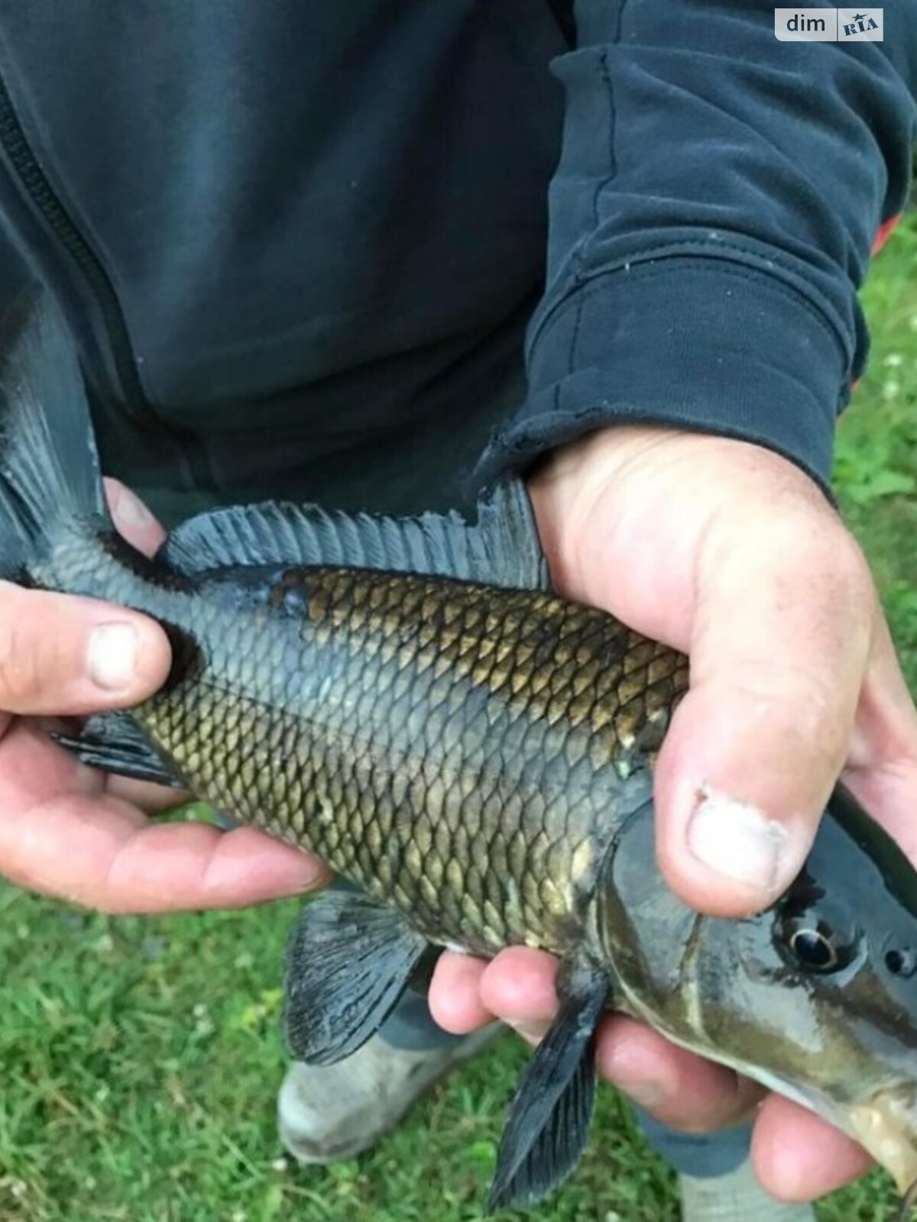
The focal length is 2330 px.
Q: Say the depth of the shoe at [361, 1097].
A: 56.4 inches
